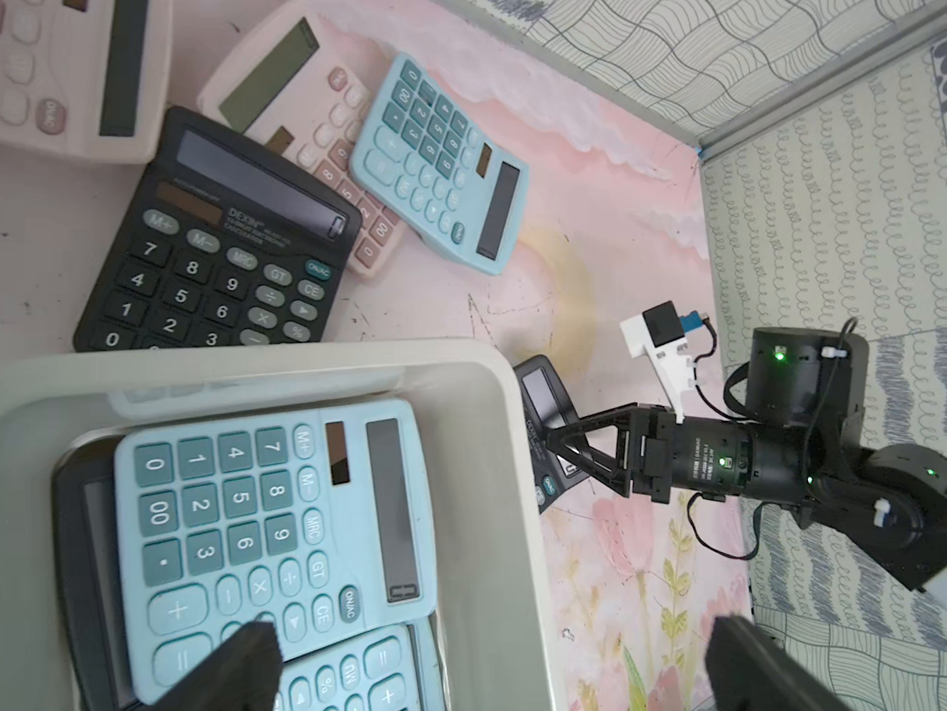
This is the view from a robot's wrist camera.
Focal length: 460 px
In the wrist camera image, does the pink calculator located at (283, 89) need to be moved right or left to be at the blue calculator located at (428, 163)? right
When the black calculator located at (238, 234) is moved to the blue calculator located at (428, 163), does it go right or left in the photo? right
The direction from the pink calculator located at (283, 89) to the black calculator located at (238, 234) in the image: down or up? down
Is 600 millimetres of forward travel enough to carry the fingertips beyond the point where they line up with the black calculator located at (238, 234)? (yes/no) yes
